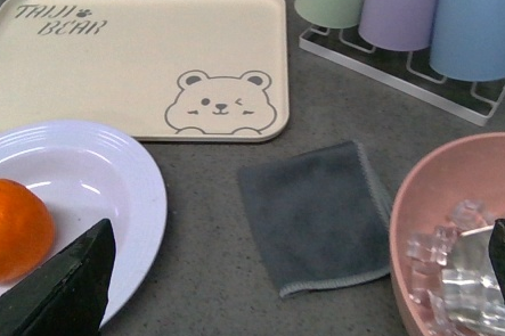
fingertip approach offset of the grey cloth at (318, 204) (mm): 233
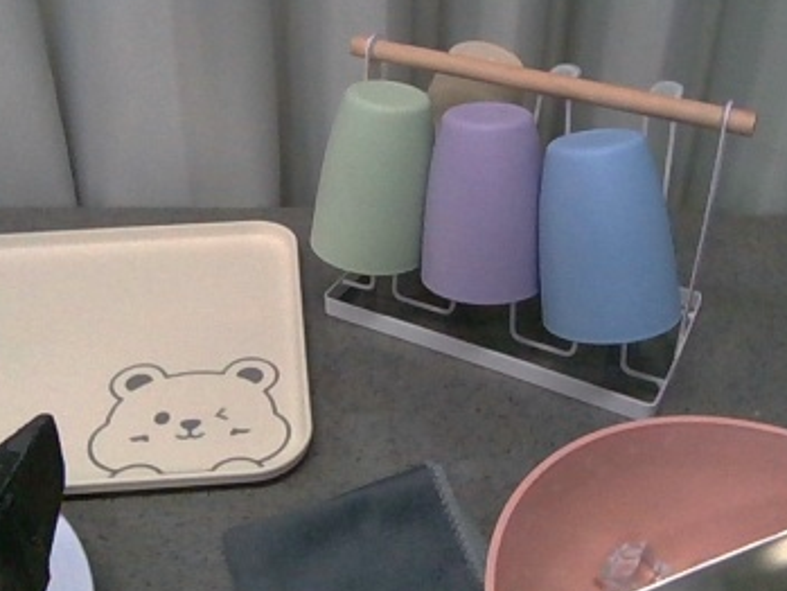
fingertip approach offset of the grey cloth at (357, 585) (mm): 212
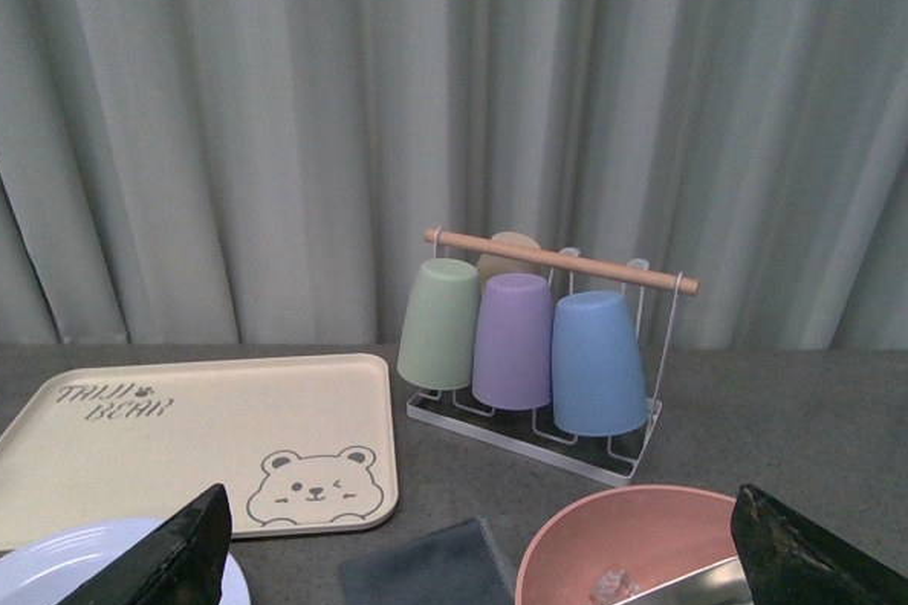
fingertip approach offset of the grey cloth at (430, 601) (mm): 211
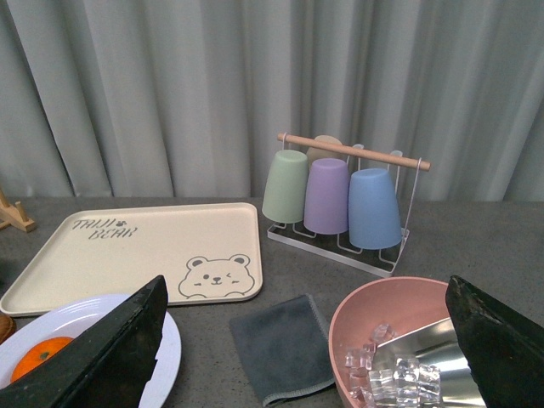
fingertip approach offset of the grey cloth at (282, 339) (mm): 213
